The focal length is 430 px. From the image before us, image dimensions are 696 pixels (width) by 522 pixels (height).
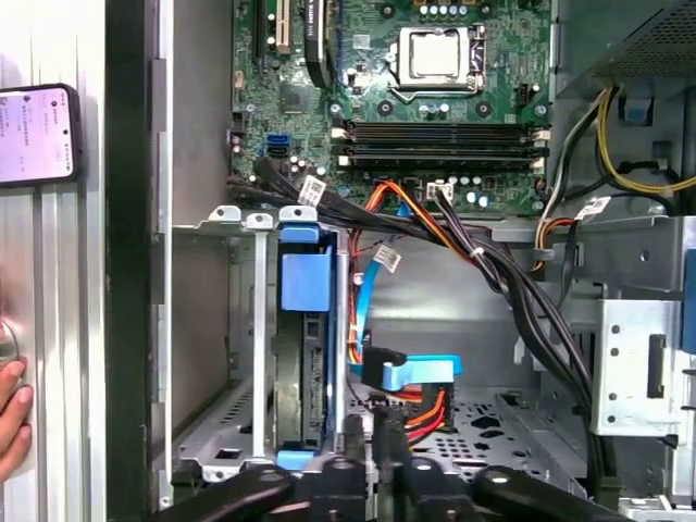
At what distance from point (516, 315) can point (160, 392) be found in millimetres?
190

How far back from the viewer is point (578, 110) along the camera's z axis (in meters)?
0.33

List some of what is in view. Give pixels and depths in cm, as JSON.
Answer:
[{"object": "phone", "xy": [38, 137], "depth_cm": 35.1}, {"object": "disk", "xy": [305, 359], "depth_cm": 20.5}]

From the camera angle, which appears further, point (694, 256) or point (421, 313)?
point (421, 313)

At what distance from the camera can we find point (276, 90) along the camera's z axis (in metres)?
0.34

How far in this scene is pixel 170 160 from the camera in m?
0.19

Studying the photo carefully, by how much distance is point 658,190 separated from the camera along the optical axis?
0.921ft

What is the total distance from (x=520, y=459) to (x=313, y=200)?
0.20 meters

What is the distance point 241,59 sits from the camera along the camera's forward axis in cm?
33.6

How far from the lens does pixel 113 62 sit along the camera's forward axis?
18.1 centimetres

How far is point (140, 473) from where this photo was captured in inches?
7.44

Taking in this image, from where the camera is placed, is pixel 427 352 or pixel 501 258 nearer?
pixel 501 258

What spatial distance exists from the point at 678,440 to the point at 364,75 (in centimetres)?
29.9

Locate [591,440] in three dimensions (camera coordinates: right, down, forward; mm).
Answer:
(123, 88, 215)

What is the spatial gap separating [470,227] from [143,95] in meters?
0.25

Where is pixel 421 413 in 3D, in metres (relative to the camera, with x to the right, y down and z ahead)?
(0.035, 0.069, 0.201)

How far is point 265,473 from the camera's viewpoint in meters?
0.10
